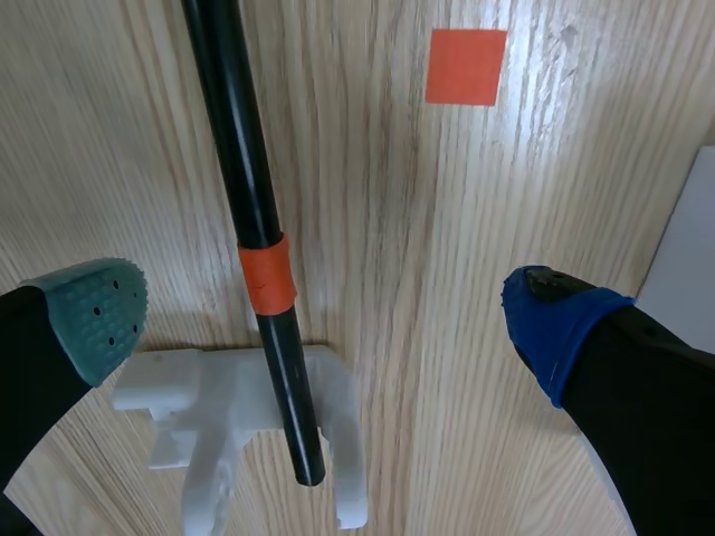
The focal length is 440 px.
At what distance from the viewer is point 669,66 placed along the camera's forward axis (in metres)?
0.121

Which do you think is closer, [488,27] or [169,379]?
[488,27]

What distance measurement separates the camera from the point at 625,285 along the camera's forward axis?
0.547 ft

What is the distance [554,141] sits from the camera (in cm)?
13.1

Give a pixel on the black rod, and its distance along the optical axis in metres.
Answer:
(237,146), 0.101 metres

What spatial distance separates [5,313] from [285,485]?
193 mm

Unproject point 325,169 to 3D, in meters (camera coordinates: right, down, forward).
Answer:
(-0.012, -0.029, 0.131)

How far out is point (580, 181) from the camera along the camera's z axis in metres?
0.140

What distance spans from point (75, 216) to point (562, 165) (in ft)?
0.496

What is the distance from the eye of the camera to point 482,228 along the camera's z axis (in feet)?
0.484

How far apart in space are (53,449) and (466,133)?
22.3cm

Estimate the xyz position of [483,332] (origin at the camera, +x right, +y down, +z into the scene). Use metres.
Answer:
(0.048, 0.027, 0.176)

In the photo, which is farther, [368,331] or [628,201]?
[368,331]

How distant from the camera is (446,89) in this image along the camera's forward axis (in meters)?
0.120

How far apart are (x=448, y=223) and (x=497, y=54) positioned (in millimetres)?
53

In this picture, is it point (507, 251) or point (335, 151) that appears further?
point (507, 251)

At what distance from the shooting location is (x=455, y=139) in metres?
0.129

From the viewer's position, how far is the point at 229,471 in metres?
0.148

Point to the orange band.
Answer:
[266, 276]
